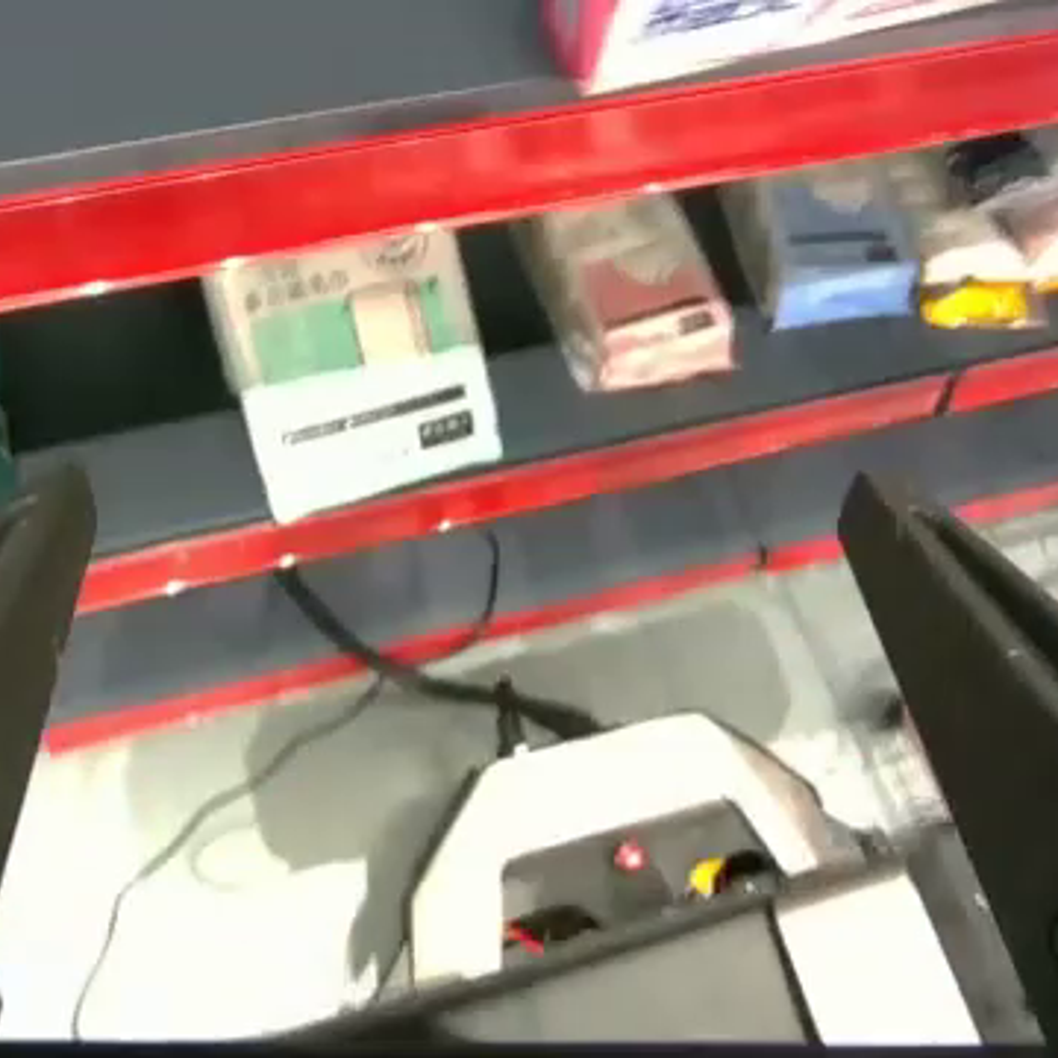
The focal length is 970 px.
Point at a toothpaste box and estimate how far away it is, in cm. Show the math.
Location: (818, 218)
Edge pixels: (740, 263), (908, 232)
Size in pixels = √((908 - 740)² + (263 - 232)²) = 171 px
True size ≈ 14.8 cm
Distance = focal length · true size / size in pixels = 970 · 14.8 / 171 = 84.0 cm
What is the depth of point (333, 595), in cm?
102.3
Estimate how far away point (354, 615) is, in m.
1.024
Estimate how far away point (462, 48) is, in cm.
33.3
